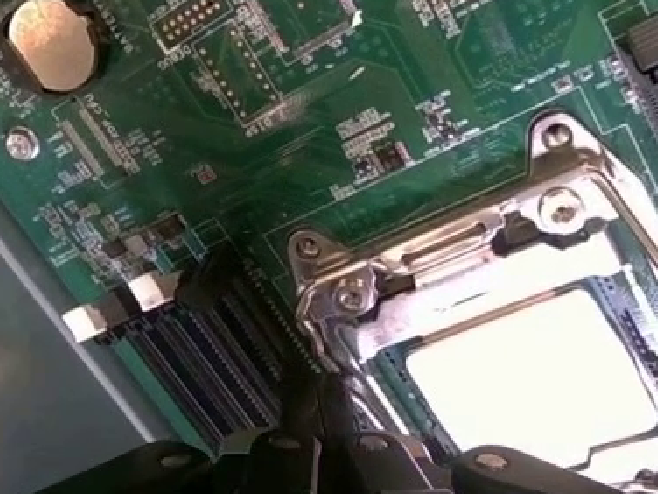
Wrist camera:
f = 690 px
| depth at the point at (191, 230) | 0.156 meters |
| the point at (447, 316) depth estimate | 0.149 meters |
| the point at (622, 482) z-depth | 0.166 meters |
